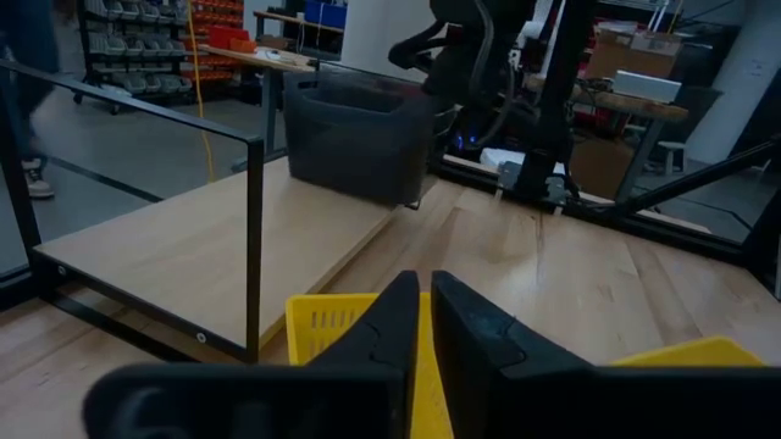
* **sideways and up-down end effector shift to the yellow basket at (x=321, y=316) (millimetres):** 64 to the left / 110 down
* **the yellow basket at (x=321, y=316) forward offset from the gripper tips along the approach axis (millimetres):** 156
